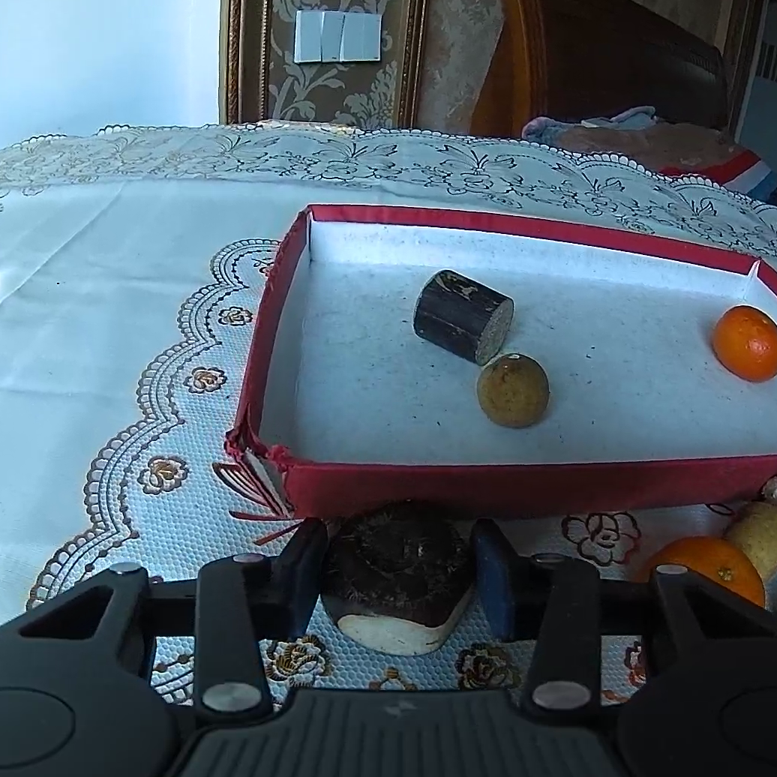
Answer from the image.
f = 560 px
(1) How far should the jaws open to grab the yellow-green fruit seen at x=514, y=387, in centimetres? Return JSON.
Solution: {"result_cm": 2.8}
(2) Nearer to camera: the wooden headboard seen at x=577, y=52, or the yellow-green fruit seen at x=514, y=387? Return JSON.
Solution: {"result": "yellow-green fruit"}
